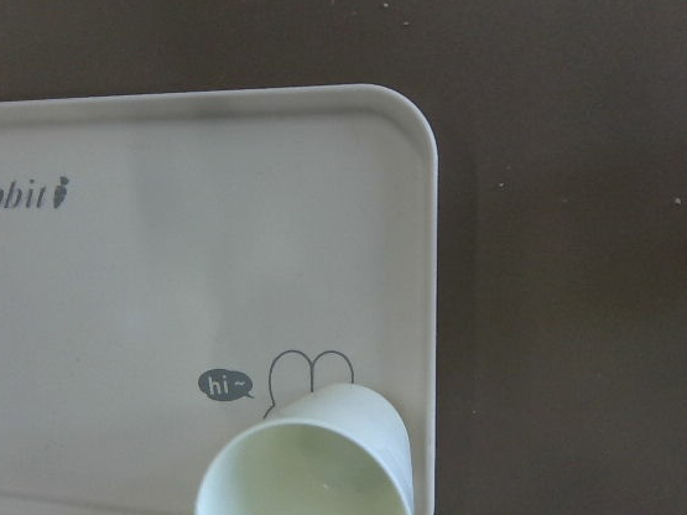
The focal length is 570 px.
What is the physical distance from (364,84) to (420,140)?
3.6 cm

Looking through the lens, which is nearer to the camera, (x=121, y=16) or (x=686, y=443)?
(x=686, y=443)

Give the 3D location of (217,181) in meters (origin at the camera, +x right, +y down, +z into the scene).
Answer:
(-0.062, -0.037, 0.280)

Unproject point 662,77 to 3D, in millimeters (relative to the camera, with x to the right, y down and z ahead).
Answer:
(134, -76, 238)

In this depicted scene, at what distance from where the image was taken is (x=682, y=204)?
0.239 meters

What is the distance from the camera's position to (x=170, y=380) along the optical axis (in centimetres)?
29.1

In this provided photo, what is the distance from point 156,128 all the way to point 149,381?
0.422 ft

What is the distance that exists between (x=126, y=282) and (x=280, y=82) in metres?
0.128

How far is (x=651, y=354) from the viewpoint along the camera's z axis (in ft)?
0.803

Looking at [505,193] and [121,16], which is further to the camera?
[121,16]

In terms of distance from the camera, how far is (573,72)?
24.5 centimetres

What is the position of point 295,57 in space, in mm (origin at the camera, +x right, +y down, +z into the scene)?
(-23, -95, 271)

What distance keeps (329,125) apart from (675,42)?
151mm

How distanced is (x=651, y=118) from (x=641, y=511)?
0.170m

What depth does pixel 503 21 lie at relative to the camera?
0.821 ft

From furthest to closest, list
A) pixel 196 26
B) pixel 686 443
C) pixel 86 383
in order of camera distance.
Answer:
pixel 86 383, pixel 196 26, pixel 686 443

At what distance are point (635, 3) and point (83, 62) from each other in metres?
0.263

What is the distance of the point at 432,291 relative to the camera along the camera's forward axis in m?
0.258

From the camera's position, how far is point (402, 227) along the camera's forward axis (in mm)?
262

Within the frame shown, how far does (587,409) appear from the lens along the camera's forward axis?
9.90 inches

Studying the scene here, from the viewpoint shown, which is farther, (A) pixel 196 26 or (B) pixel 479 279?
(A) pixel 196 26

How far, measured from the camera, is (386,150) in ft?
0.860

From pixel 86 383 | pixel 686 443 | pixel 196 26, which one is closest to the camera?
pixel 686 443
